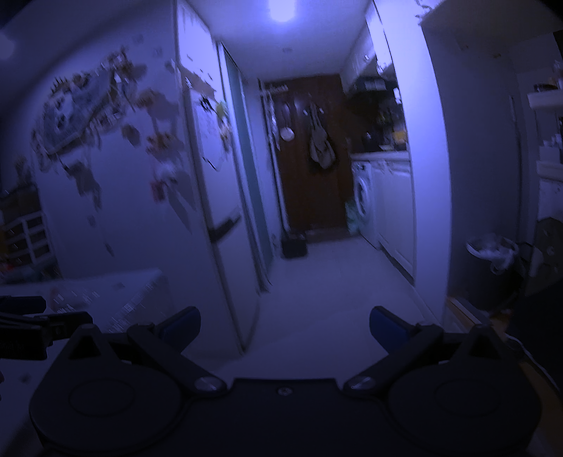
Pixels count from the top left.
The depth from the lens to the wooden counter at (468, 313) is 3.0 ft.
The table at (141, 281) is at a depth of 1.7 ft.
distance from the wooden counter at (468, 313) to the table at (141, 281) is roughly 3.9 ft
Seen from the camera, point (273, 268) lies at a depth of 8.1 ft.
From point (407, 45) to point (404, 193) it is 3.0 ft.
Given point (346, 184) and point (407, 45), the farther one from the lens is point (346, 184).
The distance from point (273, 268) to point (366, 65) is 6.7 ft.
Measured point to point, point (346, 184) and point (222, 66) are 6.7 ft apart.
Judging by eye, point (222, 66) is 5.0 ft from the camera.
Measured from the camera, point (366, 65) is 5.7 ft away.
